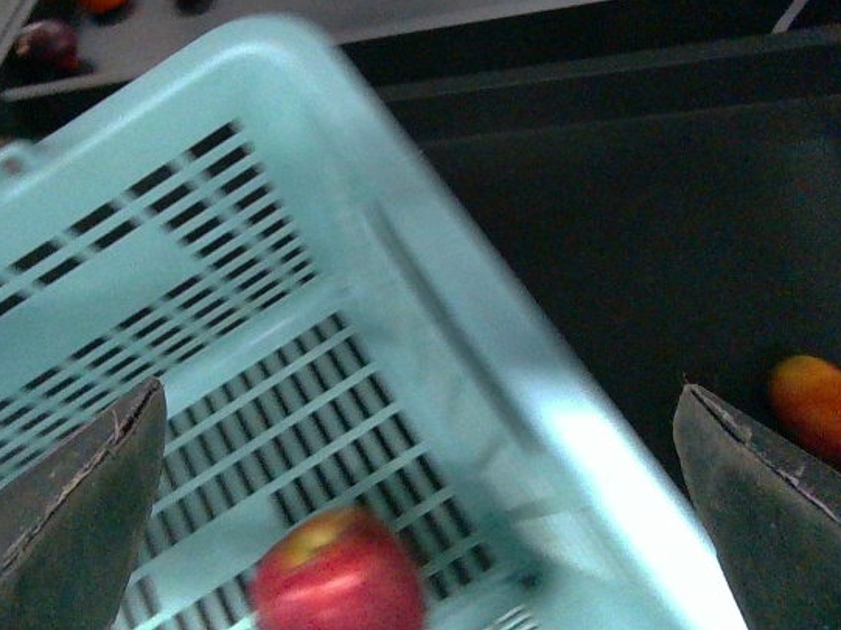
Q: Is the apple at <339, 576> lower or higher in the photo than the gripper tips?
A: The apple at <339, 576> is lower in the photo.
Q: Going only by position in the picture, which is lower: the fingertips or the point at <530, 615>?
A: In the picture, the point at <530, 615> appears lower than the fingertips.
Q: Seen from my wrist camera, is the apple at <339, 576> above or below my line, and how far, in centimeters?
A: 19.9cm down in the wrist view.
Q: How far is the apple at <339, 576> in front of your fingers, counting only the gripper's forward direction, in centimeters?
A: Approx. 10.0cm.
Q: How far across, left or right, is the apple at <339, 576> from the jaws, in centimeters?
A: Probably 2.2cm left.
